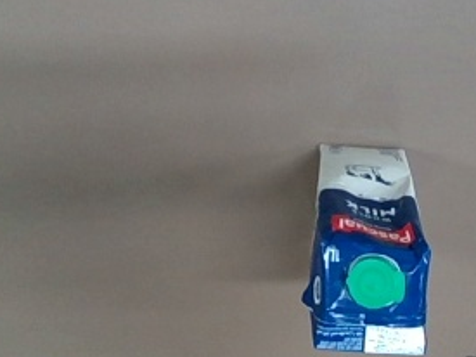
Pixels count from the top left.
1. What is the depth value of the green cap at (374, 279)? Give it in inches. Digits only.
16
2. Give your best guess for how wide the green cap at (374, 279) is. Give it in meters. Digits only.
0.03
